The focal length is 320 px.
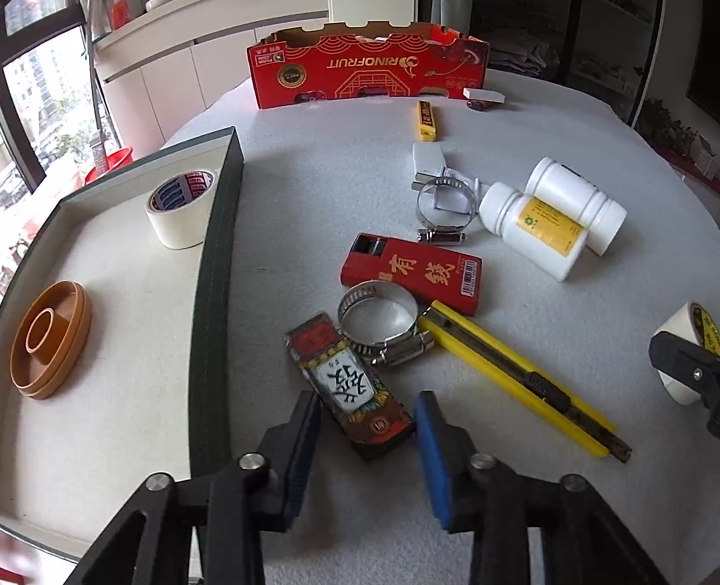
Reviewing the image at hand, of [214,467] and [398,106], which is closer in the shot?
[214,467]

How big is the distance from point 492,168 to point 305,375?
22.2cm

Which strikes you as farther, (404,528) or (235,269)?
(235,269)

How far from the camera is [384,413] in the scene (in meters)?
0.11

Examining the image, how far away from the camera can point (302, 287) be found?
164 mm

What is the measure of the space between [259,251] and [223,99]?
0.40m

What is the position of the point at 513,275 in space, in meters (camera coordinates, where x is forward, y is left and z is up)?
(0.166, -0.086, 0.011)

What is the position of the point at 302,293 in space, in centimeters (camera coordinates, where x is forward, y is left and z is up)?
(16.2, 2.9, 0.0)

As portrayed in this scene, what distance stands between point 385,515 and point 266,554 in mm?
49

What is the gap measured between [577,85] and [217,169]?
156.1 centimetres

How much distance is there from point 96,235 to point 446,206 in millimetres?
283

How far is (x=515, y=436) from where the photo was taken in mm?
112

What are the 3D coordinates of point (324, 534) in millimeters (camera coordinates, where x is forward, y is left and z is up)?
(92, 14, -88)

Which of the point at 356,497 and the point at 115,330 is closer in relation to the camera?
the point at 356,497

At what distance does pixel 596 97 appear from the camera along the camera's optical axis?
3.263 ft

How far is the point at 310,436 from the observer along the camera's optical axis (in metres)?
0.10

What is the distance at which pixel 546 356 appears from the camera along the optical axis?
0.14 metres

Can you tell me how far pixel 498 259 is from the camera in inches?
6.83

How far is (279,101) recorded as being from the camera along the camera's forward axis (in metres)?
0.34

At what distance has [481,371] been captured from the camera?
0.13 metres

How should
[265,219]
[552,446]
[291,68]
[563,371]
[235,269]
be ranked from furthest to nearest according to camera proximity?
1. [291,68]
2. [265,219]
3. [235,269]
4. [563,371]
5. [552,446]

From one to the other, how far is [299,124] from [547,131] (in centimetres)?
28.8

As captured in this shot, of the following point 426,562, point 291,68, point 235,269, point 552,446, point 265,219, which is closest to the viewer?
point 426,562
